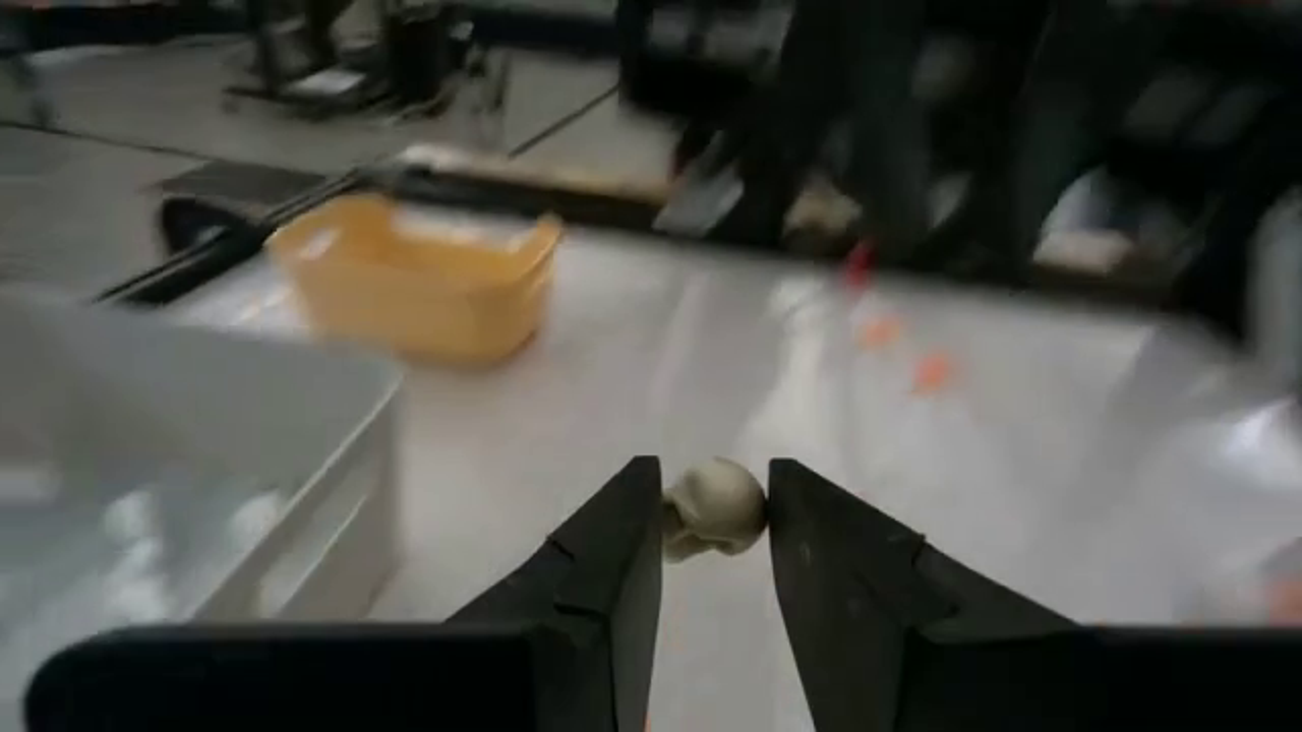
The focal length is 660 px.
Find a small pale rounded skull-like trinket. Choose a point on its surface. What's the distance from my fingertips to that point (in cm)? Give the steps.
Where the fingertips would meet: at (718, 487), depth ~ 11.0 cm
Small pale rounded skull-like trinket: at (717, 503), depth ~ 10.3 cm
Ahead = object depth - fingertip depth = 10.3 - 11.0 = -0.7 cm
Right of the fingertips ~ -0.1 cm
Down from the fingertips ~ 0.1 cm
Distance = sqrt(ahead**2 + right**2 + down**2) = sqrt((-0.7)**2 + (-0.1)**2 + 0.1**2) = 0.7 cm
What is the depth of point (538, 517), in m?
0.294
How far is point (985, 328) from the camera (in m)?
0.494
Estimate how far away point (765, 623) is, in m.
0.258
